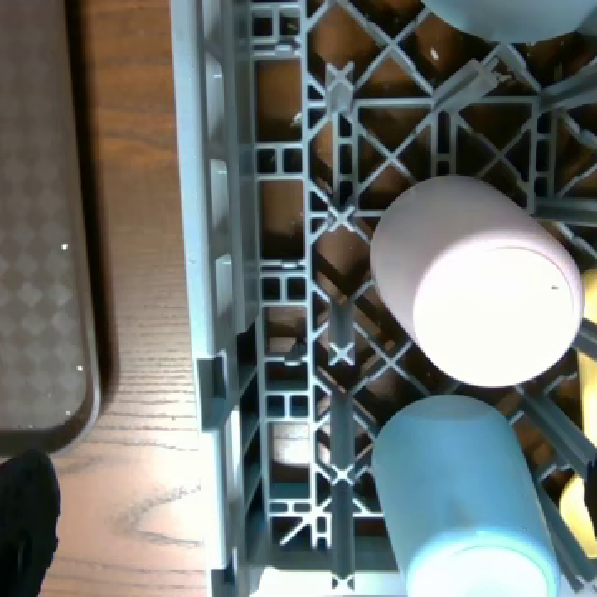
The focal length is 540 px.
Are you pointing at the white-pink cup located at (491, 282) closely enough that the miss is under 30 millimeters? (Y/N)
N
What advance is still needed to bring the fingertips level with the white-pink cup located at (491, 282)?
89 millimeters
